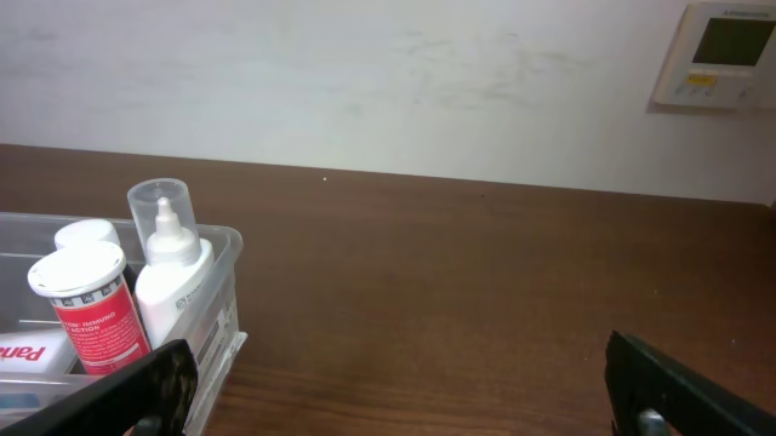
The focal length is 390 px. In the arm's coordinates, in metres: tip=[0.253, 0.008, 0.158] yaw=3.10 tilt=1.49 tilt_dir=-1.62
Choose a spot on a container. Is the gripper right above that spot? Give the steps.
Container: pixel (206, 326)
Spot straight below the gripper: below the image
Gap right in the image ≈ -0.099 m
Gap up in the image ≈ 0.103 m
Image right, in the arm's axes = (cos(yaw), sin(yaw)) = (cos(3.10), sin(3.10)) = (-0.999, 0.042)
Image up, in the arm's axes = (-sin(yaw), cos(yaw)) = (-0.042, -0.999)
Move = gap right × image right + gap up × image up = -0.099 × (-0.999, 0.042) + 0.103 × (-0.042, -0.999) = (0.095, -0.107) m
Goal = tip + move = (0.253, 0.008) + (0.095, -0.107) = (0.348, -0.099) m
Distance to move = √(0.095² + (-0.107)²) = 0.143 m
Lined up (within 0.02 m)? 0.143 ≥ 0.02, so no
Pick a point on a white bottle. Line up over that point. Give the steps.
White bottle: pixel (178, 254)
Spot straight below the gripper: below the image
Gap right in the image ≈ -0.118 m
Gap up in the image ≈ 0.123 m
Image right, in the arm's axes = (cos(yaw), sin(yaw)) = (cos(3.10), sin(3.10)) = (-0.999, 0.042)
Image up, in the arm's axes = (-sin(yaw), cos(yaw)) = (-0.042, -0.999)
Move = gap right × image right + gap up × image up = -0.118 × (-0.999, 0.042) + 0.123 × (-0.042, -0.999) = (0.113, -0.128) m
Goal = tip + move = (0.253, 0.008) + (0.113, -0.128) = (0.366, -0.120) m
Distance to move = √(0.113² + (-0.128)²) = 0.171 m
Already lined up (within 0.02 m)? 0.171 ≥ 0.02, so no
